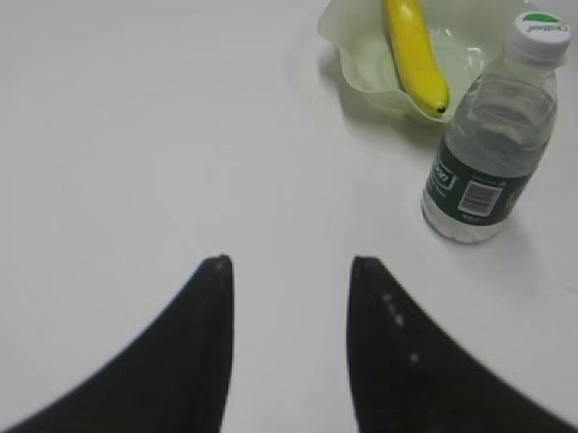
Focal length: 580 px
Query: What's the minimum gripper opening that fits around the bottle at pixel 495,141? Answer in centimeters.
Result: approx. 5.5cm
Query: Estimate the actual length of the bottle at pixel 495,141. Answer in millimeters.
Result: approx. 164mm
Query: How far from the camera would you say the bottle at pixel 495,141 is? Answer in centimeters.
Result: approx. 34.9cm
